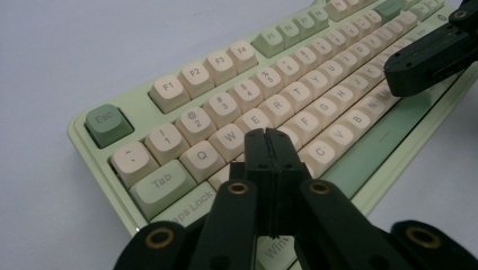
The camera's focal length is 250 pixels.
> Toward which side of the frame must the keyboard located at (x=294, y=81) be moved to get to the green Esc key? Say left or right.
left
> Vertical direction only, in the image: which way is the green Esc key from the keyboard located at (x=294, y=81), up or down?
down
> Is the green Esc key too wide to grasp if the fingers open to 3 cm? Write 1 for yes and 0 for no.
0
